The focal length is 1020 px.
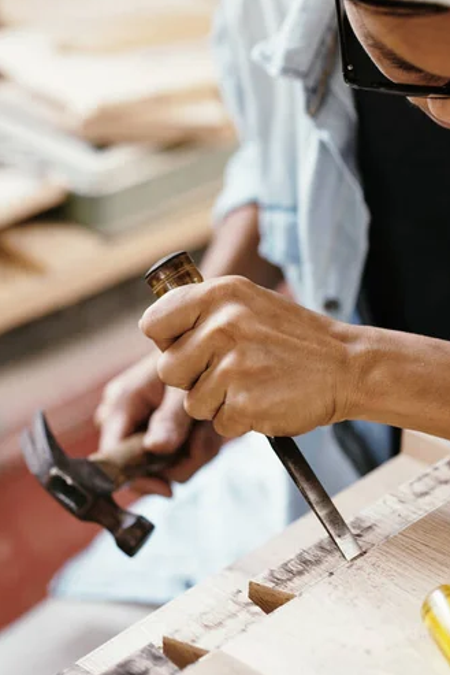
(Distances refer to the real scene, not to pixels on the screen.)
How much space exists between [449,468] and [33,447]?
45cm

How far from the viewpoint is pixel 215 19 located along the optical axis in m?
1.47

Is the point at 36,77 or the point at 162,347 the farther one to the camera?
the point at 36,77

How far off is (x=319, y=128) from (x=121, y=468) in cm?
49

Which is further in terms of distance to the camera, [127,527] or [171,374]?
[127,527]

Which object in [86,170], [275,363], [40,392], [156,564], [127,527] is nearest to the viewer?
[275,363]

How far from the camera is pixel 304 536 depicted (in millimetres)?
1000

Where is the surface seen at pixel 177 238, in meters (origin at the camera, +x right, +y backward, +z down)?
(-0.11, -2.34, -0.22)

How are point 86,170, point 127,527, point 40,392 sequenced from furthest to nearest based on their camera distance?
1. point 40,392
2. point 86,170
3. point 127,527

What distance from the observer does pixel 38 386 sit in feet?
8.58

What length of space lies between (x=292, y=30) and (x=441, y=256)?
1.12 feet

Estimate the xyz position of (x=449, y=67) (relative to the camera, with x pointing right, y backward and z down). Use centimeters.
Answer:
(16, -71, -19)

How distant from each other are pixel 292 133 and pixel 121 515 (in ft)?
2.02

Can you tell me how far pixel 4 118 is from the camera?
2.29 metres

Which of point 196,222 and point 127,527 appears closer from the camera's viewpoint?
point 127,527

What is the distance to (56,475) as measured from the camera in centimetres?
109

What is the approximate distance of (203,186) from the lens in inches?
90.2

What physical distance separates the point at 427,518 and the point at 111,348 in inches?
77.7

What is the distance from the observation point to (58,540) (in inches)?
91.8

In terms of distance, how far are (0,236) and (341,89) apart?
109 cm

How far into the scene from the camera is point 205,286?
0.90 metres

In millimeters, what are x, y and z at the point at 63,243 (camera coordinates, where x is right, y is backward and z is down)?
(-340, -2157, -199)

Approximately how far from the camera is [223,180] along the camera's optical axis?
231 centimetres
